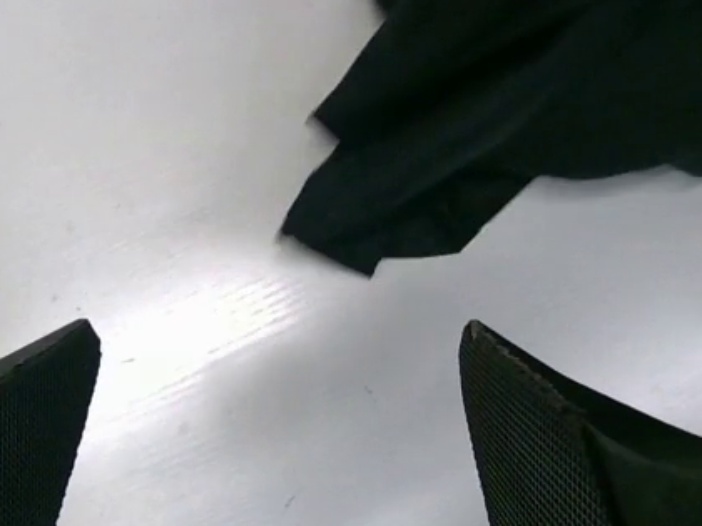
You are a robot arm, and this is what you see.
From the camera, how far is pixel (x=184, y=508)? Roughly 378 mm.
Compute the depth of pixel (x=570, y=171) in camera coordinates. Pixel (x=570, y=171) sits about 416 mm away.
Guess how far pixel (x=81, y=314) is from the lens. It's roughly 384 mm from the lens.
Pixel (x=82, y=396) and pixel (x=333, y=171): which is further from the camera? Pixel (x=333, y=171).
